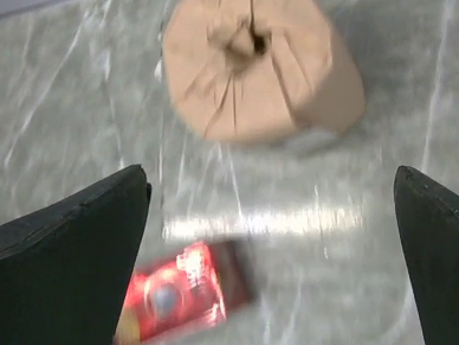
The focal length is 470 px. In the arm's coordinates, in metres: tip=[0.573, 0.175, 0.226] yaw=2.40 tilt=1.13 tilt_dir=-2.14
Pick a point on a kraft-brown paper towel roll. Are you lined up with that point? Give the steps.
Kraft-brown paper towel roll: pixel (262, 70)
Where the gripper would land if lowered vertically: (380, 206)
Gap right in the image ≈ -0.042 m
Gap up in the image ≈ 0.070 m
Image right, in the arm's axes = (cos(yaw), sin(yaw)) = (cos(2.40), sin(2.40)) = (-0.737, 0.675)
Image up, in the arm's axes = (-sin(yaw), cos(yaw)) = (-0.675, -0.737)
Move = gap right × image right + gap up × image up = -0.042 × (-0.737, 0.675) + 0.070 × (-0.675, -0.737) = (-0.016, -0.080) m
New position = tip + move = (0.573, 0.175) + (-0.016, -0.080) = (0.557, 0.095) m
Length of the move = √((-0.016)² + (-0.080)²) = 0.082 m
Lined up (within 0.02 m)? 0.082 ≥ 0.02, so no
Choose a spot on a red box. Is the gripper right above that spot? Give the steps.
Red box: pixel (186, 294)
Where the gripper would land if lowered vertically: (380, 206)
Gap right in the image ≈ -0.133 m
Gap up in the image ≈ -0.062 m
Image right, in the arm's axes = (cos(yaw), sin(yaw)) = (cos(2.40), sin(2.40)) = (-0.737, 0.675)
Image up, in the arm's axes = (-sin(yaw), cos(yaw)) = (-0.675, -0.737)
Move = gap right × image right + gap up × image up = -0.133 × (-0.737, 0.675) + (-0.062) × (-0.675, -0.737) = (0.140, -0.044) m
New position = tip + move = (0.573, 0.175) + (0.140, -0.044) = (0.713, 0.131) m
Length of the move = √(0.140² + (-0.044)²) = 0.147 m
Lined up (within 0.02 m)? 0.147 ≥ 0.02, so no
